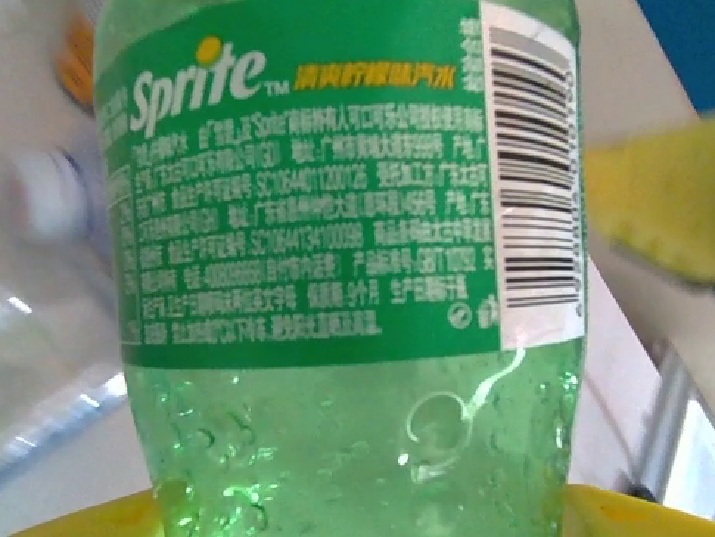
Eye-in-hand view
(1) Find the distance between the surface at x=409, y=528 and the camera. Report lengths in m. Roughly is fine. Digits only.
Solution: 0.06
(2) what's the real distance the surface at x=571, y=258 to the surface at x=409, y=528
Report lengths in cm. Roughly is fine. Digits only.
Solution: 3
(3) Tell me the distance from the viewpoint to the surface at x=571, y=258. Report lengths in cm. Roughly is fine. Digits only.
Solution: 6
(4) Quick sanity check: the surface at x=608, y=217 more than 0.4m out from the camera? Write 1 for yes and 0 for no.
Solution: 0
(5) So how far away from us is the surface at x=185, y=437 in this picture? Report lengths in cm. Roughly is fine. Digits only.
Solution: 6
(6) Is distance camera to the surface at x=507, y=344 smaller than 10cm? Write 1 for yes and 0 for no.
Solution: 1
